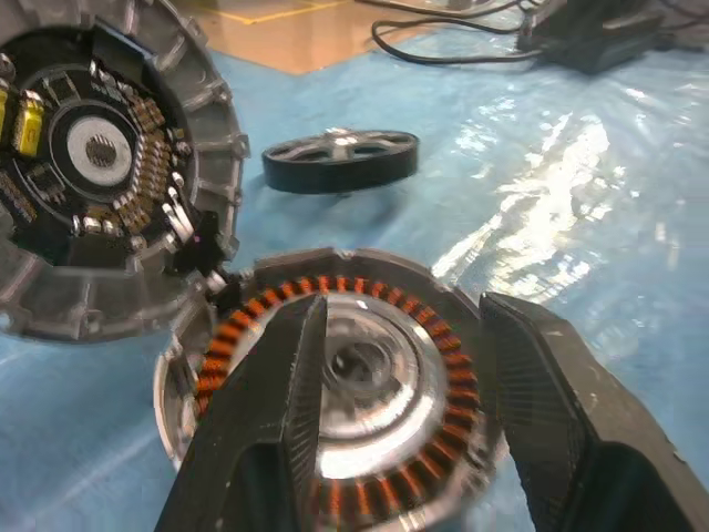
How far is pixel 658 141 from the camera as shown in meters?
0.338

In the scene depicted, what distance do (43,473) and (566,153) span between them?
0.332 meters

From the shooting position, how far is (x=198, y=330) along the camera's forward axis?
12.7cm

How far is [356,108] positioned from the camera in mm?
339

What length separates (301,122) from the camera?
1.014ft

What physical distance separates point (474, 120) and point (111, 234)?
0.299m

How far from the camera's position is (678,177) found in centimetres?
29.2

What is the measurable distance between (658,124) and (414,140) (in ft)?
0.882

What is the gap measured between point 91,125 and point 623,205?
27.1 cm

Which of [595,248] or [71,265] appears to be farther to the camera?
[595,248]

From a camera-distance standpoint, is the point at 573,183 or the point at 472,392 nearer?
the point at 472,392

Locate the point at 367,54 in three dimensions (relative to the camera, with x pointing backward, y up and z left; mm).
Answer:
(-449, 225, -14)

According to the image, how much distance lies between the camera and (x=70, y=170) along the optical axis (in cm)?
9.9

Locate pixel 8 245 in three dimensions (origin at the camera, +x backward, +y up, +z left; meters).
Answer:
(-0.086, 0.005, 0.069)

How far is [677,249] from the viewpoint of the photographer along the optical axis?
0.743 ft

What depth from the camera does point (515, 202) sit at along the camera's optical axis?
9.89 inches

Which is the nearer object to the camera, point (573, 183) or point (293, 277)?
point (293, 277)

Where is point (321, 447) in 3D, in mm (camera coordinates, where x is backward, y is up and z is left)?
(-104, -42, 8)

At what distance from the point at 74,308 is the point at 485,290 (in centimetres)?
15.5

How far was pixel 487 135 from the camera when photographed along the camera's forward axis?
1.049 feet

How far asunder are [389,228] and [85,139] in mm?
149

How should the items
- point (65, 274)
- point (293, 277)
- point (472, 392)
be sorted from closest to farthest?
point (65, 274) < point (472, 392) < point (293, 277)

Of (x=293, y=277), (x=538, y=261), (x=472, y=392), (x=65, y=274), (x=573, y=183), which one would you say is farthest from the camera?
(x=573, y=183)
